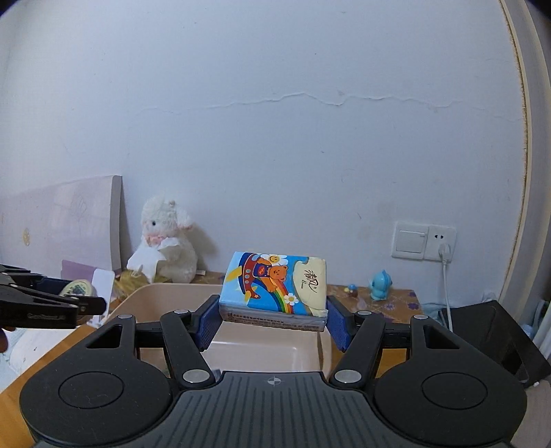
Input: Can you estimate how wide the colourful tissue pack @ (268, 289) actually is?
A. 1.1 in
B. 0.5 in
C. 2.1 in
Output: C
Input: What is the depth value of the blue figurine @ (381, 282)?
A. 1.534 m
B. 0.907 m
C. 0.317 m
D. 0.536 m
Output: D
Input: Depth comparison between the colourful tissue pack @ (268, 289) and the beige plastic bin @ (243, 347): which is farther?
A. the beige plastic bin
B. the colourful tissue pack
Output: A
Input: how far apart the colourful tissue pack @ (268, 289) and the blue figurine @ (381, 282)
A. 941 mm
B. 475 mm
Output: B
